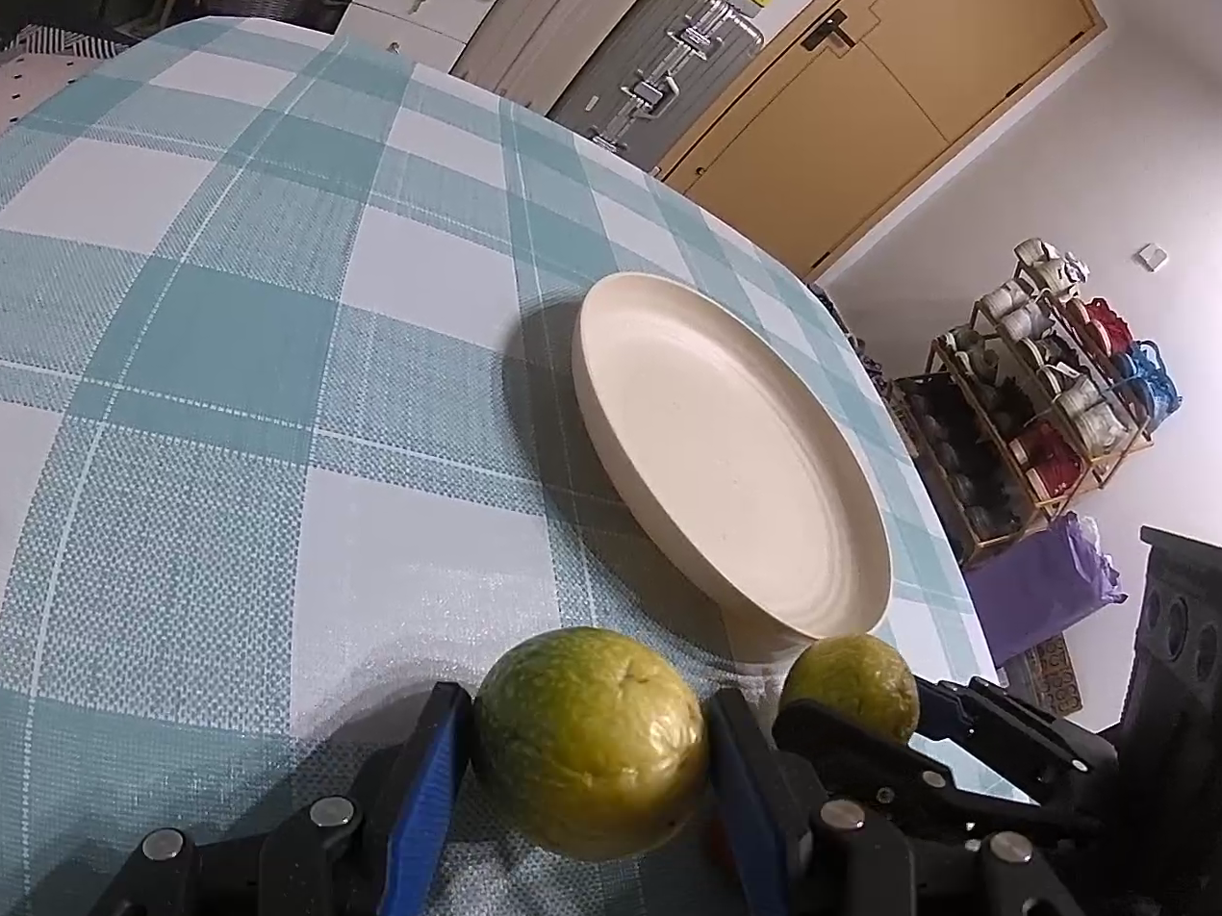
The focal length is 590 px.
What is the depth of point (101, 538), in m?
0.102
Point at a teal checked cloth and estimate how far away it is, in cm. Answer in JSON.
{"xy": [170, 375], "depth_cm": 13.0}
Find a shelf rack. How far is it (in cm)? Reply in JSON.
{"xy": [1049, 408], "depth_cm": 128.9}
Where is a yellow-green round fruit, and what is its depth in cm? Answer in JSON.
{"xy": [590, 756], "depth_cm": 9.7}
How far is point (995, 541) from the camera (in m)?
1.410
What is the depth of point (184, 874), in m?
0.056
